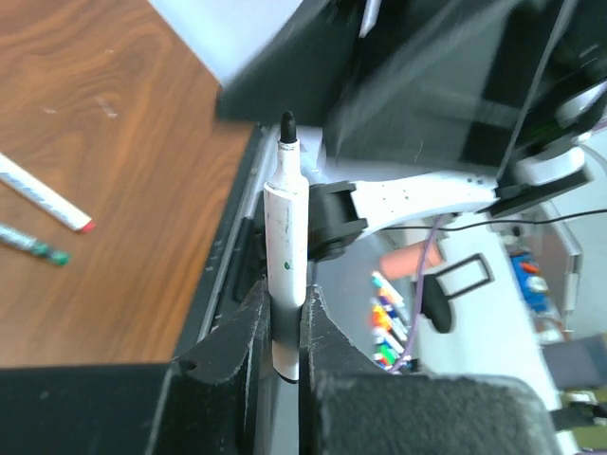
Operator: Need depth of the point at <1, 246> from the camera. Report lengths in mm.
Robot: 265 millimeters
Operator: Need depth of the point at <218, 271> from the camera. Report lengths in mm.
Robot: 442 millimeters
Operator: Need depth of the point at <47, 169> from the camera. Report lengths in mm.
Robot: 313 millimeters
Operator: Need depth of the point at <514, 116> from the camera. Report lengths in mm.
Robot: 131 millimeters
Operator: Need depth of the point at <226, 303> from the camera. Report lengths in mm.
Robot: 426 millimeters
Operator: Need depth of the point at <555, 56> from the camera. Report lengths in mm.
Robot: 208 millimeters
